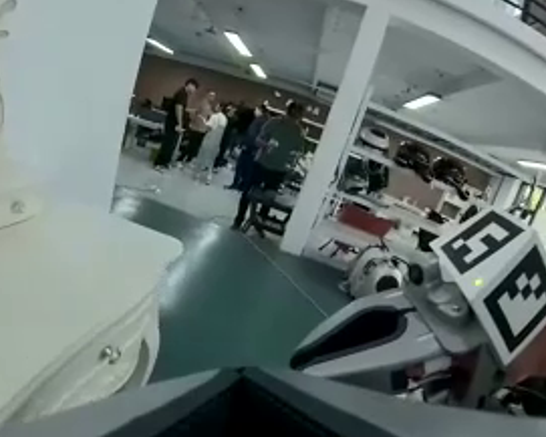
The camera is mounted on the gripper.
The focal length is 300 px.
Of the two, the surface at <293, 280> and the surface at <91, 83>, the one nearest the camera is the surface at <91, 83>.
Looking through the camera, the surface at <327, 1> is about 2.65 meters away.
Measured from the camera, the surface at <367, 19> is 2.52 meters away.
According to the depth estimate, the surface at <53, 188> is 0.75 meters from the camera.
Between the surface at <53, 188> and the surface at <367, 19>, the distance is 2.92 meters.
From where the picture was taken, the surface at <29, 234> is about 0.45 meters away.
